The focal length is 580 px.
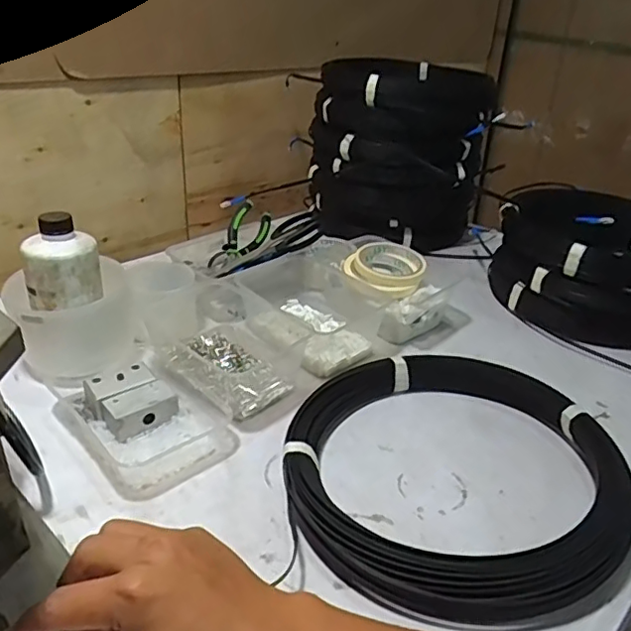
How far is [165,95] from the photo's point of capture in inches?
37.24

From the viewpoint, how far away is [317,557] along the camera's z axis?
0.43 metres

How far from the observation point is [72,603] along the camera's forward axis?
0.29m

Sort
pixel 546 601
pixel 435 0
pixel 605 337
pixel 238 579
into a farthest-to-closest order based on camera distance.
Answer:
pixel 435 0 → pixel 605 337 → pixel 546 601 → pixel 238 579

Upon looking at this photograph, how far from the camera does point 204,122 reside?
1.02 metres

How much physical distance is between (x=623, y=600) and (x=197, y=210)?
0.90m

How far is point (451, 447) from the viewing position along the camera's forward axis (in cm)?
54.9

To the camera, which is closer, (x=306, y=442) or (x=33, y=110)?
(x=306, y=442)

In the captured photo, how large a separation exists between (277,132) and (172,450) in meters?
0.76

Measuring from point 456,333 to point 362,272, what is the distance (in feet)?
0.48

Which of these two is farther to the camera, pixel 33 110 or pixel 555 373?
pixel 33 110

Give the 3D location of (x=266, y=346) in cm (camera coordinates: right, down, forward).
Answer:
(-5.9, 3.7, 68.7)

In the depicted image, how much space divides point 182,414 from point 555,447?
0.36 meters

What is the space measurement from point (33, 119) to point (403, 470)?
69.5cm

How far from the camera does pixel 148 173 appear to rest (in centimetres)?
98.4

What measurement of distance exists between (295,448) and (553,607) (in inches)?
8.81

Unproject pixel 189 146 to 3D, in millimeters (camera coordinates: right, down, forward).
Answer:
(-223, -298, 1015)

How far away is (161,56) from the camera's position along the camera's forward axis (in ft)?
2.99

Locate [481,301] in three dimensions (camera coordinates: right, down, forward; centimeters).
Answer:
(23.4, -2.0, 81.1)

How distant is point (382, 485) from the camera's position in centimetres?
50.8

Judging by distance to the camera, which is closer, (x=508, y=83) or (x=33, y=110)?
(x=33, y=110)

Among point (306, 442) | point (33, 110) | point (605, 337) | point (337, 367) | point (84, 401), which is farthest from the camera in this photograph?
point (33, 110)

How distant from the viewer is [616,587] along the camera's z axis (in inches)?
16.33
